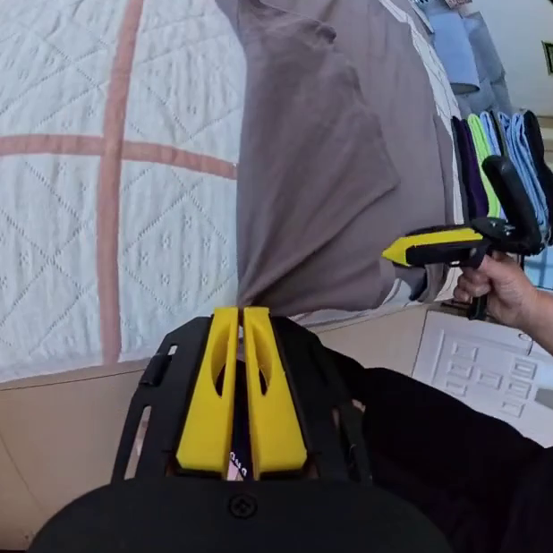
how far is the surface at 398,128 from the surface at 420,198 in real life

Around 11.0 cm.

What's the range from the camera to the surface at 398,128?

Roughly 32.3 cm from the viewpoint.

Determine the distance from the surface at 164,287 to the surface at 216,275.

That's roughly 3.7 cm.

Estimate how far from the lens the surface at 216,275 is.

Its depth is about 17.1 cm.

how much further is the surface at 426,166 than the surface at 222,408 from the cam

It's 32.1 cm deeper.

